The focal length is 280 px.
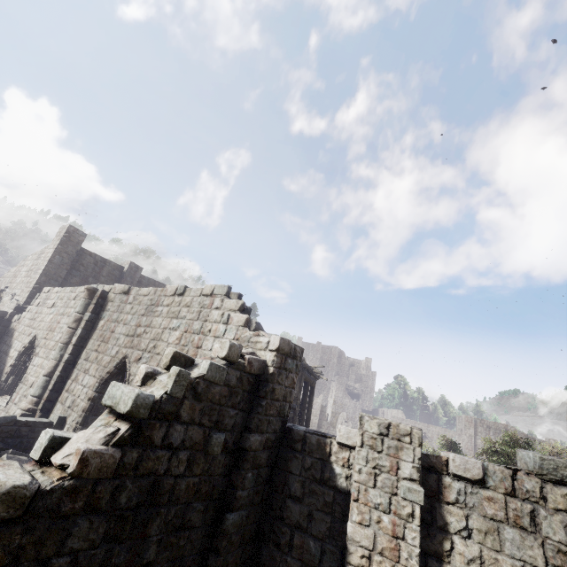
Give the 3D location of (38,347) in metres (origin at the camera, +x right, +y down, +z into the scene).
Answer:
(-11.90, 3.12, 13.77)

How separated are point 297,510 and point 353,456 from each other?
5.64ft

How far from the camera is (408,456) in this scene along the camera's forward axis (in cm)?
586

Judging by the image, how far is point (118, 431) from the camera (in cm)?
421

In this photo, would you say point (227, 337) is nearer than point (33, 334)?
Yes

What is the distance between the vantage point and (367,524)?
5.59 meters

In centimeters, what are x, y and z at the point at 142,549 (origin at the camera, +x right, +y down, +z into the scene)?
(-219, 413, 440)

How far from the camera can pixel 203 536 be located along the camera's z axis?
212 inches

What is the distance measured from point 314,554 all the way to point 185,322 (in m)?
6.75

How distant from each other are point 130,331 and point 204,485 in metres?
7.07

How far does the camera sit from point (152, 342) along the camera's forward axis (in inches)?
382

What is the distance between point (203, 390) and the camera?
17.7 ft

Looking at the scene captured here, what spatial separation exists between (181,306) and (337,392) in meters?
55.9

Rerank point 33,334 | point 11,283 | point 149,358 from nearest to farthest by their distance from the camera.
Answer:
1. point 149,358
2. point 33,334
3. point 11,283

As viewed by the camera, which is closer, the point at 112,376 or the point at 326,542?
the point at 326,542

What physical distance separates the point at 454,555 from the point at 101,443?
6619mm

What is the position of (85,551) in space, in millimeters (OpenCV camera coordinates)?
(-2631, 3562, 3768)

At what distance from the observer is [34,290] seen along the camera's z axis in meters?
18.5

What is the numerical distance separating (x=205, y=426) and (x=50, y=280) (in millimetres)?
20080

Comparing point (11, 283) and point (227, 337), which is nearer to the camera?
point (227, 337)

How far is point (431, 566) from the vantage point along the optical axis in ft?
17.6

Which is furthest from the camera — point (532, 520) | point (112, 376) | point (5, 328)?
point (5, 328)

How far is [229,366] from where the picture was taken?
19.6ft
